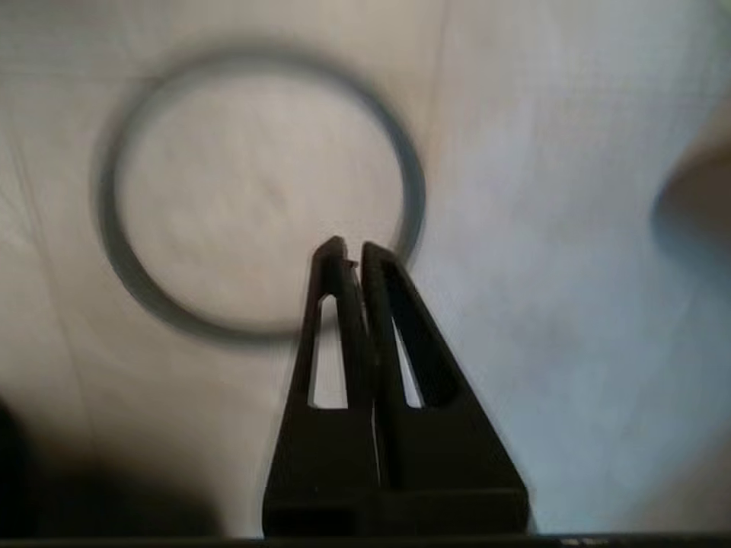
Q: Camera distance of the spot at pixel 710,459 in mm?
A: 670 millimetres.
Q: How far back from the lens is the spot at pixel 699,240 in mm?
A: 405 millimetres.
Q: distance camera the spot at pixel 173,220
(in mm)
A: 381 millimetres.
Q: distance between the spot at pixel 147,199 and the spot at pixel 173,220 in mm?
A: 26 millimetres.
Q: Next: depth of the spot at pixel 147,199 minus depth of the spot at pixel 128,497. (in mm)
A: -176 millimetres.
